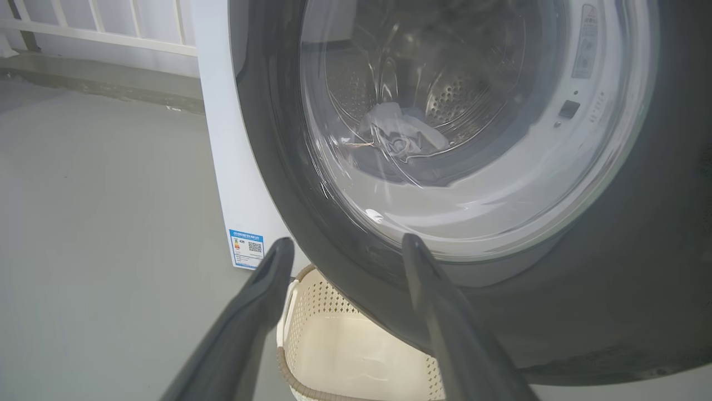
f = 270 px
Checking: how far is the point at (165, 94) from my camera right now? Measure in centimetres. A rough figure will do. -> 96
what is distance of the point at (337, 377) to the camera
Measure in centimetres. A rough figure will do. -> 46
Distance from camera: which is greater, the point at (312, 303) or the point at (277, 64)? -> point at (312, 303)
Can you tell me which is farther away, the point at (280, 78) or the point at (196, 315)? -> point at (196, 315)
What's the depth to the point at (122, 51)? Measure in centimetres. A rough figure will do. -> 102
